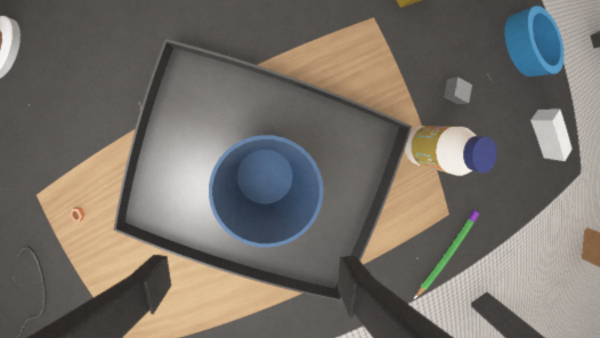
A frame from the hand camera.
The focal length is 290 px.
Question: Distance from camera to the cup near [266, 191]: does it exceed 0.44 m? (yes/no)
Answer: no

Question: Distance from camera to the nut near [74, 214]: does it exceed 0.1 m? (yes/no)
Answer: yes

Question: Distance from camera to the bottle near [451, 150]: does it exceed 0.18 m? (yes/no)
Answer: yes

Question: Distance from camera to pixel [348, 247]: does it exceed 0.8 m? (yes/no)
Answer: no

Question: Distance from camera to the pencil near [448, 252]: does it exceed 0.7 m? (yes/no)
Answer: no

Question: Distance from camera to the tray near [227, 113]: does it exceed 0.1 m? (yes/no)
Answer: yes

